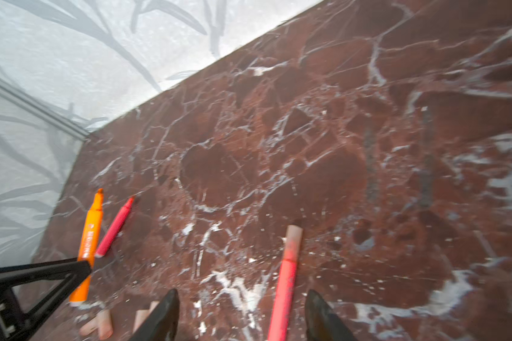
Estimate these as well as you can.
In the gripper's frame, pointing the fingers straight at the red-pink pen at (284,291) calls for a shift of 4.7 cm right and 9.5 cm down.
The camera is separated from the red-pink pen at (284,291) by 20.3 cm.
